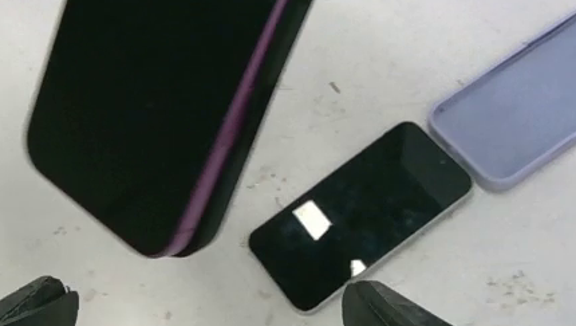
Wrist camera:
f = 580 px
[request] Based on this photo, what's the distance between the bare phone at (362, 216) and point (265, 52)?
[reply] 26.5 cm
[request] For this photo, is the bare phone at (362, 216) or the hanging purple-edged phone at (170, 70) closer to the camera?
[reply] the hanging purple-edged phone
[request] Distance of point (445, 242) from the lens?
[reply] 39.0 cm
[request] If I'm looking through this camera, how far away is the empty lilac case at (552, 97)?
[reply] 42.3 cm
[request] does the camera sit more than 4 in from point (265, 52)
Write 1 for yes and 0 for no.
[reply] 1
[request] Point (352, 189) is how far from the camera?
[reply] 40.6 cm
